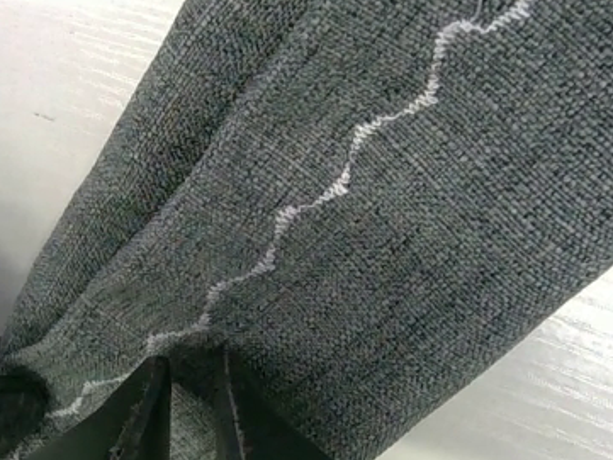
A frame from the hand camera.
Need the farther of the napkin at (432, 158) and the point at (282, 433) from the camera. napkin at (432, 158)
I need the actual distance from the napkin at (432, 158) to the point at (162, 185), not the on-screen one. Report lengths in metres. 0.053
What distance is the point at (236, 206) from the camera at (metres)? 0.128
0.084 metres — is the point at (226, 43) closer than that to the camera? no
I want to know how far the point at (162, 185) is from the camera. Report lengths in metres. 0.135
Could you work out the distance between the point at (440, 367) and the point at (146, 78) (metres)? 0.078
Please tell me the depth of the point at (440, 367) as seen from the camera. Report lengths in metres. 0.128
